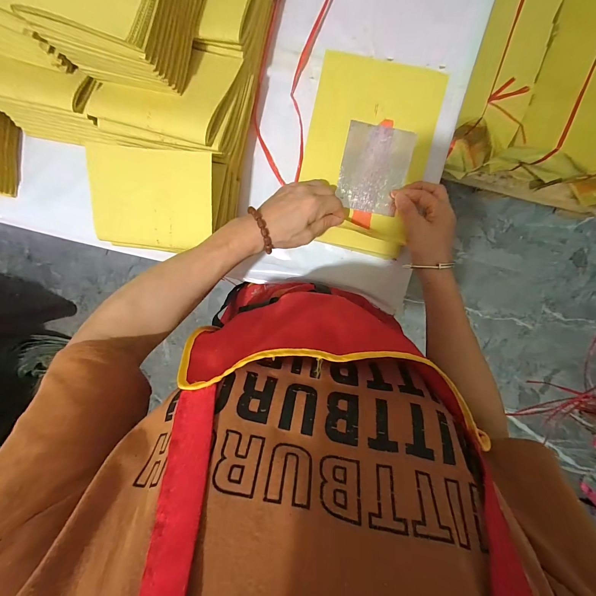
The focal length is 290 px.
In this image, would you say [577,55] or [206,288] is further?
[577,55]

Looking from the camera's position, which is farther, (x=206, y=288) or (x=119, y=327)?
(x=206, y=288)

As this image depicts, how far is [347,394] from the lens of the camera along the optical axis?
19.7 cm

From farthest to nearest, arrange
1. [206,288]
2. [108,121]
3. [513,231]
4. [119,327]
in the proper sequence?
[513,231]
[108,121]
[206,288]
[119,327]

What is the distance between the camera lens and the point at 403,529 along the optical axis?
14.6 cm

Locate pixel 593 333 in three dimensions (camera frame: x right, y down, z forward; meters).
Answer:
(1.345, 0.164, 1.338)

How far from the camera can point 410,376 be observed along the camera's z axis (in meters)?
0.220

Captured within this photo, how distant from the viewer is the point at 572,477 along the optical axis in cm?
147.7

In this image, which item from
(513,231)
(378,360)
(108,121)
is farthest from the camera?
(513,231)

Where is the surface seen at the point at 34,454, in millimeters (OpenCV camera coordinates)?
(-163, 97, 182)

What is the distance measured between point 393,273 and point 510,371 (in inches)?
52.10

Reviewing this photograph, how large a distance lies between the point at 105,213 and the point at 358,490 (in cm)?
40.5

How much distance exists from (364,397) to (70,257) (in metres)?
1.787

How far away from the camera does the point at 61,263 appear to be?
1.513 metres

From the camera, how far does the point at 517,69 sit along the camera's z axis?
30.81 inches

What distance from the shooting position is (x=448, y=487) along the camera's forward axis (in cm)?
16.5

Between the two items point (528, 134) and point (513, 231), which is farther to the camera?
point (513, 231)

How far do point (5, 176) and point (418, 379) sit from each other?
0.633 meters

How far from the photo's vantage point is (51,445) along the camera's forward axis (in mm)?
188

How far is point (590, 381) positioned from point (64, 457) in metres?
1.952

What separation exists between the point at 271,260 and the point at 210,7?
11.98 inches

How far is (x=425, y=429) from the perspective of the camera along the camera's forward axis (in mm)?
184

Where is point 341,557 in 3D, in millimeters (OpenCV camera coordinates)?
(20, 116, 132)
